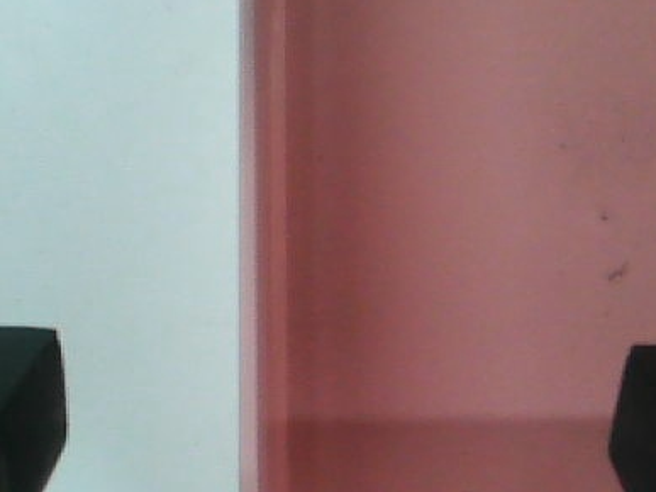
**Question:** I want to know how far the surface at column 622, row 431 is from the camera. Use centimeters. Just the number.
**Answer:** 12.0

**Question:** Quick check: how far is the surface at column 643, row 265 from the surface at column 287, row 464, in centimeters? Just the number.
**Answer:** 14.5

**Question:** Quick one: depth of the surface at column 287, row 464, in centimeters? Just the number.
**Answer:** 28.0

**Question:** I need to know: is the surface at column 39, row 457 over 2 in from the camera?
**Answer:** Yes

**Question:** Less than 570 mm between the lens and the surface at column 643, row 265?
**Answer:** Yes

